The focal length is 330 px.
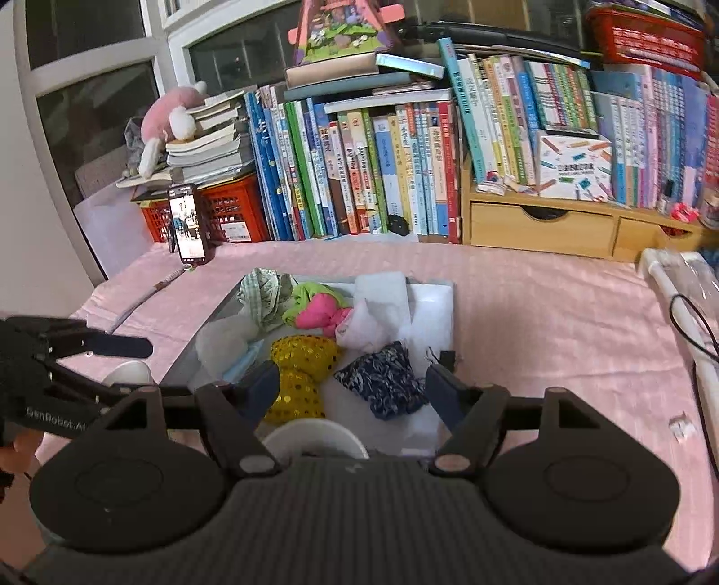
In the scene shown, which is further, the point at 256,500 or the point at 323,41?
the point at 323,41

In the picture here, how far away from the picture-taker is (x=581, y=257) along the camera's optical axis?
43.6 cm

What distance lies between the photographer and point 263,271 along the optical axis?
446 mm

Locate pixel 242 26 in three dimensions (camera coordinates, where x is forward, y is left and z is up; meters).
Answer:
(0.633, 0.290, 0.668)

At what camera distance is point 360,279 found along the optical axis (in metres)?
0.400

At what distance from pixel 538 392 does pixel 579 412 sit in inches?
10.01

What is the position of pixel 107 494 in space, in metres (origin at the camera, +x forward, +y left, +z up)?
(0.038, 0.043, -0.036)

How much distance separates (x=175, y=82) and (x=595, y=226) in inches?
41.09

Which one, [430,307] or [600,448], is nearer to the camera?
[600,448]

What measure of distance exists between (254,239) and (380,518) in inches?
25.20

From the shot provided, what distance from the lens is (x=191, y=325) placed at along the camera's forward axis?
18.03 inches

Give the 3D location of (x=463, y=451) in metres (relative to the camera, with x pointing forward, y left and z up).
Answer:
(0.061, -0.022, -0.034)

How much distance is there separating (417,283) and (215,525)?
0.392 m

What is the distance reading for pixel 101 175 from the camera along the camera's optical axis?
1.967 ft

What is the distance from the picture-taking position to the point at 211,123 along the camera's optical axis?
0.541 meters

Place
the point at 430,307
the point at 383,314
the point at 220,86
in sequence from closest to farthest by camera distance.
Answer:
the point at 383,314 < the point at 430,307 < the point at 220,86

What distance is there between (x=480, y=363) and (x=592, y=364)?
0.129 metres

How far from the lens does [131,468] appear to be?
0.046 m

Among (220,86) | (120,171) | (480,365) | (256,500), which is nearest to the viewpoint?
(256,500)

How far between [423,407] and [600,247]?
382mm

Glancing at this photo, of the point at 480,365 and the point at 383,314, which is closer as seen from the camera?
the point at 480,365

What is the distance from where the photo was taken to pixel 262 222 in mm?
626

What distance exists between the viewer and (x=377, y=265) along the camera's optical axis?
51.2 centimetres
